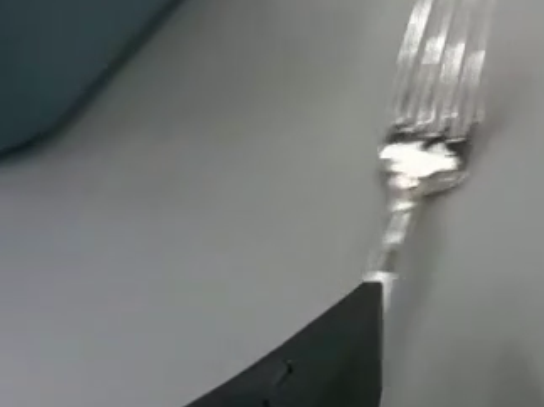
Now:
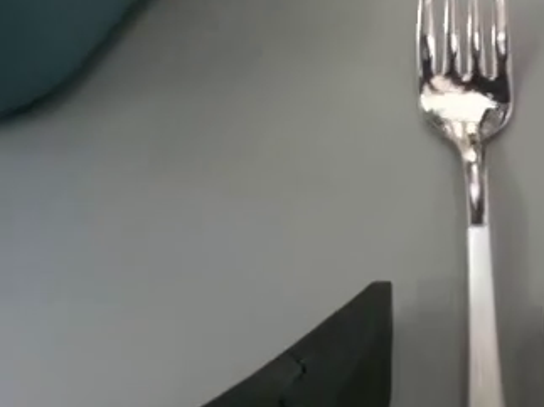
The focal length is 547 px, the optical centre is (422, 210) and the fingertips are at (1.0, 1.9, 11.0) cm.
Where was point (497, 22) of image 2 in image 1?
[472, 89]
